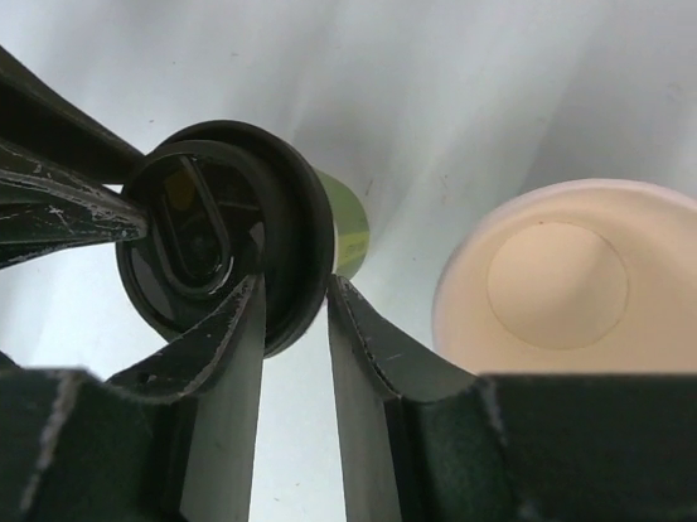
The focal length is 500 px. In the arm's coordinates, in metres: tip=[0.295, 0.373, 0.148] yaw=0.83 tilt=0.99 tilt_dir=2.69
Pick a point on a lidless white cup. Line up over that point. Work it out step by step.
Lidless white cup: at (575, 278)
Spot straight below the gripper: (313, 283)
Gap right in the image ≈ 0.087 m
Gap up in the image ≈ -0.003 m
Image right, in the arm's axes = (cos(yaw), sin(yaw)) = (cos(0.83), sin(0.83)) = (0.675, 0.738)
Image up, in the arm's axes = (-sin(yaw), cos(yaw)) = (-0.738, 0.675)
Move = gap right · image right + gap up · image up = 0.087 · (0.675, 0.738) + (-0.003) · (-0.738, 0.675) = (0.061, 0.062) m
Goal = tip + move = (0.295, 0.373) + (0.061, 0.062) = (0.356, 0.435) m
Length of the move = √(0.061² + 0.062²) = 0.087 m
Lined up to begin with (within 0.02 m)? 0.087 ≥ 0.02, so no
